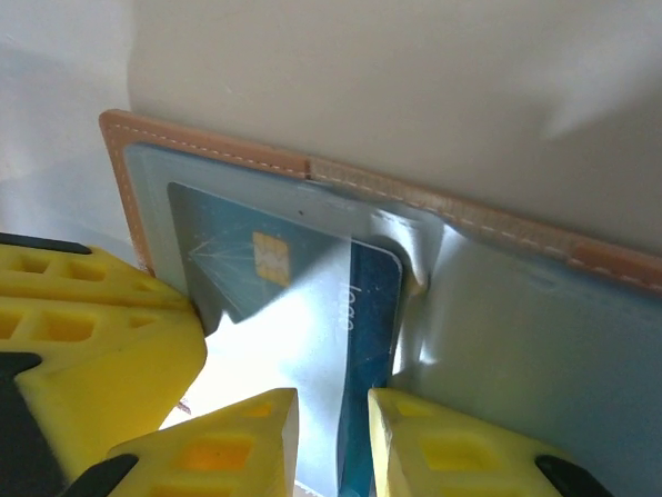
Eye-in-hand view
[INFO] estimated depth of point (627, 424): 0.061 m
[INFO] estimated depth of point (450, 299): 0.069 m
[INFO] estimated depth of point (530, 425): 0.071 m
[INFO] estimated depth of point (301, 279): 0.086 m
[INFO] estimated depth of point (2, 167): 0.161 m
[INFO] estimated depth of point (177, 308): 0.107 m
